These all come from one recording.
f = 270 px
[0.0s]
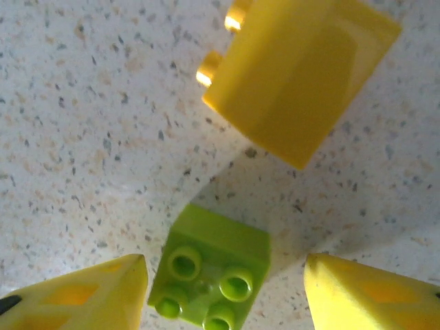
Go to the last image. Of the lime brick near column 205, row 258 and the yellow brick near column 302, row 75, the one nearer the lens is the yellow brick.
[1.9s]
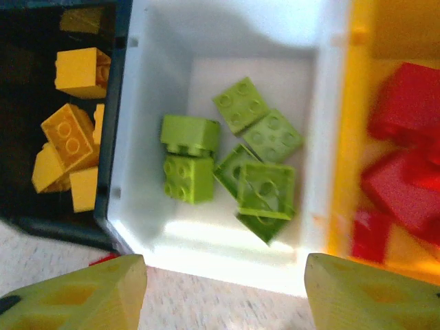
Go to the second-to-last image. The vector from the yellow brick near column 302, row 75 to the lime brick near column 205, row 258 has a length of 2.2 inches.
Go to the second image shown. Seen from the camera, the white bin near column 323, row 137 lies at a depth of 5.1 inches.
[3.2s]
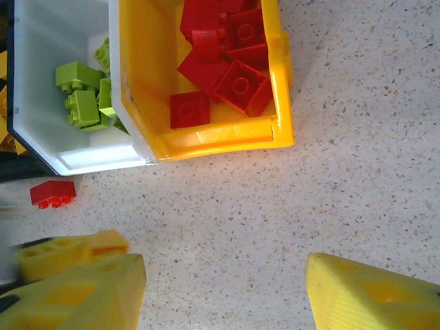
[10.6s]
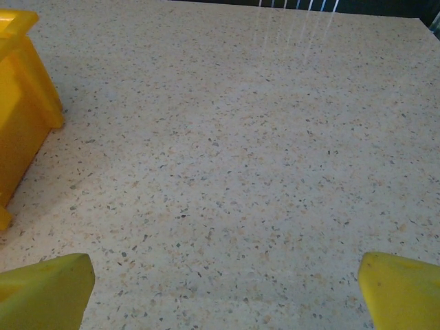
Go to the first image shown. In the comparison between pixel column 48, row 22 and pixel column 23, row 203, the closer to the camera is pixel column 48, row 22.
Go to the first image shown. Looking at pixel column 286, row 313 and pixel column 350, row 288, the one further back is pixel column 286, row 313.
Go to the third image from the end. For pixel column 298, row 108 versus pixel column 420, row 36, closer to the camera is pixel column 420, row 36.
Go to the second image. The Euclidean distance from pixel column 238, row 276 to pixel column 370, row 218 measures 3.7 inches.
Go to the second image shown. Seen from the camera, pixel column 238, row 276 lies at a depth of 7.2 inches.
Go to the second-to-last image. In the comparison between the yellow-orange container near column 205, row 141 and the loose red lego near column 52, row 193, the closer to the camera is the yellow-orange container.
